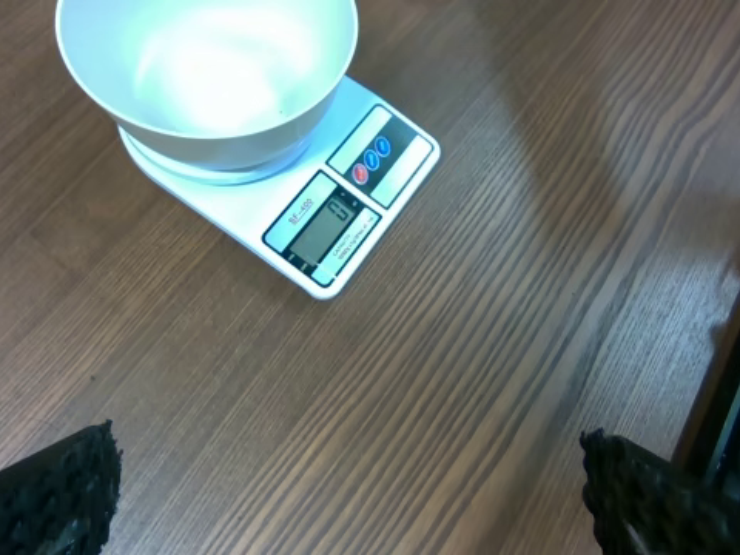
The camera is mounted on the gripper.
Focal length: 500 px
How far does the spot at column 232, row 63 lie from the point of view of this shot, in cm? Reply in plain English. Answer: Maybe 34.6cm.
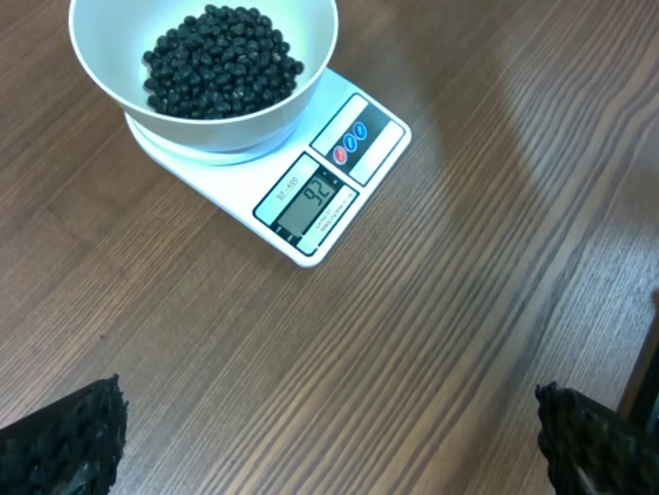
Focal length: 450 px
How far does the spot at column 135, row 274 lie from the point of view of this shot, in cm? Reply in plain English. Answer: Maybe 33.0cm.
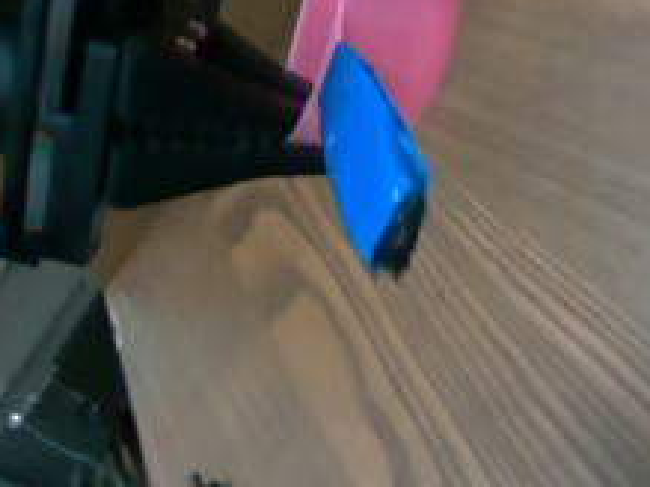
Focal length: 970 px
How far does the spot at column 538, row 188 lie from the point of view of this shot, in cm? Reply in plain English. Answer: Maybe 48.6cm.
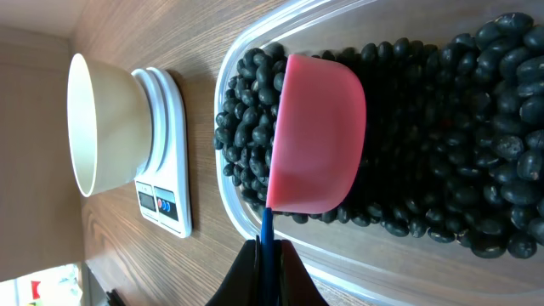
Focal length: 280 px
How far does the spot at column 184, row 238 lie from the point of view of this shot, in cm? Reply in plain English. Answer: Maybe 37.3cm.
